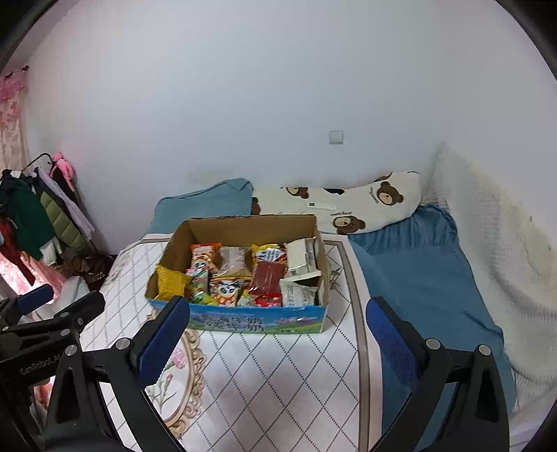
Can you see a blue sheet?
yes

